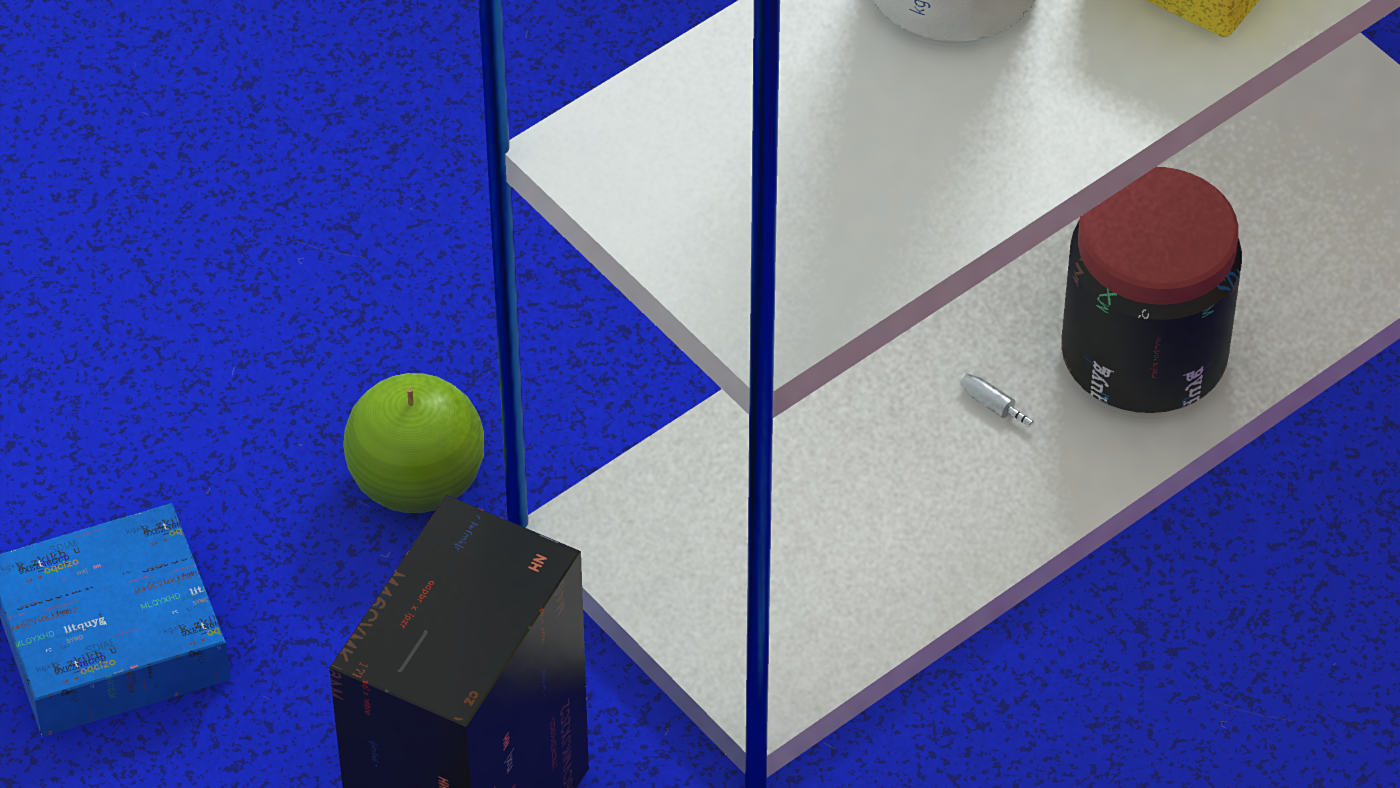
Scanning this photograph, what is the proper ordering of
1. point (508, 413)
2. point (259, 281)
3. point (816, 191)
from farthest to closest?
1. point (259, 281)
2. point (508, 413)
3. point (816, 191)

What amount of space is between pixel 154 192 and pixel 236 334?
0.098 metres

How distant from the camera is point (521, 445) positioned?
6.995ft

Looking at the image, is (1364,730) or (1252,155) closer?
(1364,730)

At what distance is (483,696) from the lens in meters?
1.946

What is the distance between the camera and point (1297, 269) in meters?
2.272

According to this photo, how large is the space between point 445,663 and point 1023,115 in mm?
328

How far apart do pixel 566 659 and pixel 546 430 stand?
229 mm

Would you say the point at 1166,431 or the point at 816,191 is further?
the point at 1166,431

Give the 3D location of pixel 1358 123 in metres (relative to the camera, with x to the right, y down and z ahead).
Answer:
(0.319, -0.131, 2.328)

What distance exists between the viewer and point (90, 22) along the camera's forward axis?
94.21 inches

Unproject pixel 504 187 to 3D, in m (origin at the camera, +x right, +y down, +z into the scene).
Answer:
(-0.081, -0.086, 1.990)

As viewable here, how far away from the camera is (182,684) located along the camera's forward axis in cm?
214.0

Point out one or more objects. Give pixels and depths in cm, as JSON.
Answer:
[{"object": "box", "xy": [109, 620], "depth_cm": 213.4}]

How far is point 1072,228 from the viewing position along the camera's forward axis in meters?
2.288

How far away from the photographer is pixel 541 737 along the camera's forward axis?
203.8cm

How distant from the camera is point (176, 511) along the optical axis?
7.246 ft

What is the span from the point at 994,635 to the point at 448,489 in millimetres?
256
